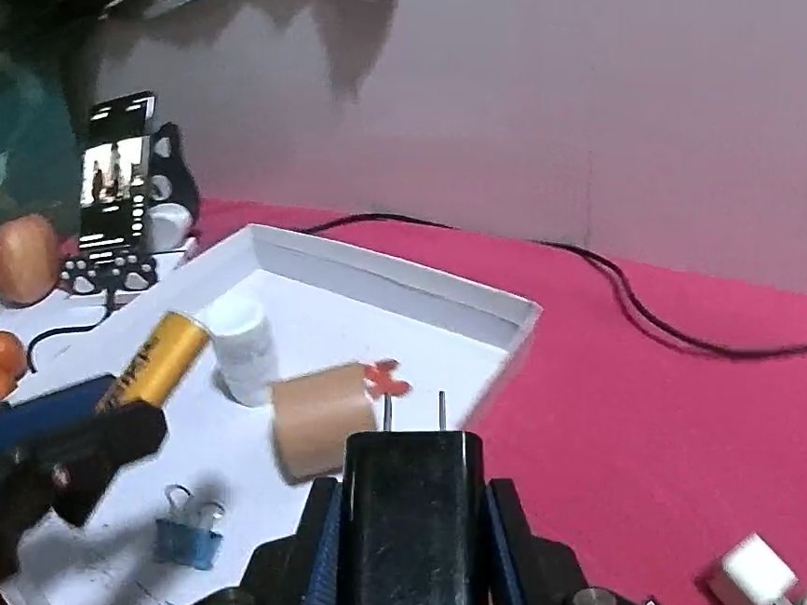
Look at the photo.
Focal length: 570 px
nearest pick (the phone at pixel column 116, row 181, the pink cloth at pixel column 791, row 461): the pink cloth
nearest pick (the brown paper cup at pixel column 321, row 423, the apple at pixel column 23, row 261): the brown paper cup
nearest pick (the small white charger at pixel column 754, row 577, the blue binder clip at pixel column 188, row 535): the small white charger
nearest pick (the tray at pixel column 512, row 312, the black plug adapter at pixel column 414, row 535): the black plug adapter
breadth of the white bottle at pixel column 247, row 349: 4 cm
